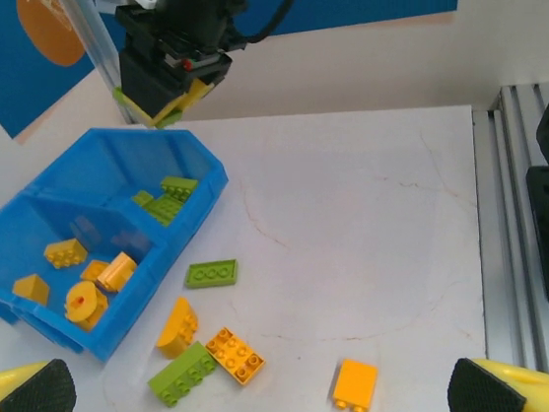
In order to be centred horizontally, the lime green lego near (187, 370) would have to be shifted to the right.
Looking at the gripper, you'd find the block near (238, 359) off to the left in this shot.
